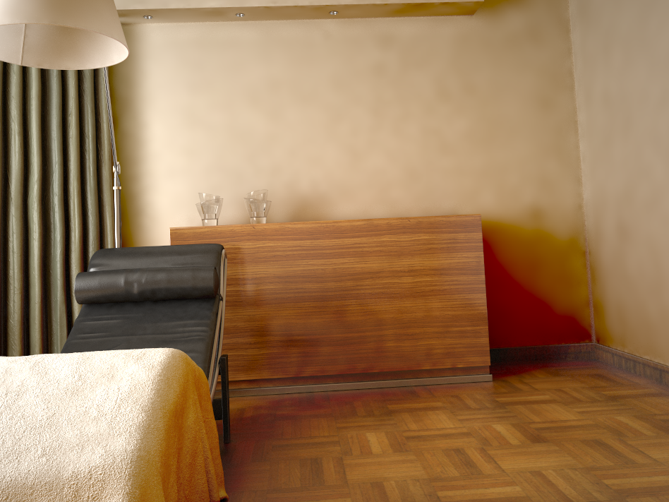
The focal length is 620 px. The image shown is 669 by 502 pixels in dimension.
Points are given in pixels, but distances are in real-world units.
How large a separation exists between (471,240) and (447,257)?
0.53ft

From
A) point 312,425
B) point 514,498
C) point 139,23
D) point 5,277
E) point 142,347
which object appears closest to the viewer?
point 514,498

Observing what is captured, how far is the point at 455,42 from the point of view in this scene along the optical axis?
3820 mm

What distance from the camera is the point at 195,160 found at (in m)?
3.73

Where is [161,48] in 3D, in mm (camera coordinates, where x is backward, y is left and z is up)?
(-3707, 1057, 1233)

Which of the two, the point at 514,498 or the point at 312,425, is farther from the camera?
the point at 312,425

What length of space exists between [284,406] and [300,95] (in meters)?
1.83

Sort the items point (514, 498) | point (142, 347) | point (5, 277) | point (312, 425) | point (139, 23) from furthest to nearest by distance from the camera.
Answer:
point (139, 23) > point (5, 277) > point (312, 425) > point (142, 347) > point (514, 498)

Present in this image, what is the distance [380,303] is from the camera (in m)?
3.36

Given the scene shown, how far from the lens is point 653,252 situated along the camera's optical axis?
3.18 meters

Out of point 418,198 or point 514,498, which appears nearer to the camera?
point 514,498

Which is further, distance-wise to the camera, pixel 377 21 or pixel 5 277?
pixel 377 21

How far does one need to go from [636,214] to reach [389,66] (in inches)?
65.0

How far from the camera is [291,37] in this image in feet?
12.3

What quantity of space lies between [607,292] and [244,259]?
211 cm

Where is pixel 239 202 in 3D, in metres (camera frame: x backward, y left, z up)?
(-3.75, 0.57, 0.29)

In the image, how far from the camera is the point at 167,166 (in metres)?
3.72

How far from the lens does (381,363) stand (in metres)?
3.36

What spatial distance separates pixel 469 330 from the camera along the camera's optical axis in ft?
11.1

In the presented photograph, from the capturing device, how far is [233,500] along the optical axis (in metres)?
1.98

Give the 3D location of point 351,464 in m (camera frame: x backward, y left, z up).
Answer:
(-2.25, -0.06, -0.74)

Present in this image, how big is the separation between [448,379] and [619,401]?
844mm

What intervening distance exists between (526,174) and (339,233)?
133 cm
